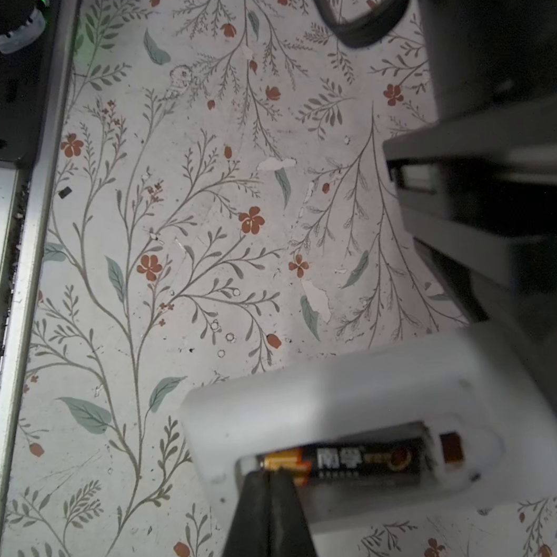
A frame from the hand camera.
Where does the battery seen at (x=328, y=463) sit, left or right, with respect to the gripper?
Right, I think.
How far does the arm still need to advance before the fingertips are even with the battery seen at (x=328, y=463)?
Around 6 millimetres to go.
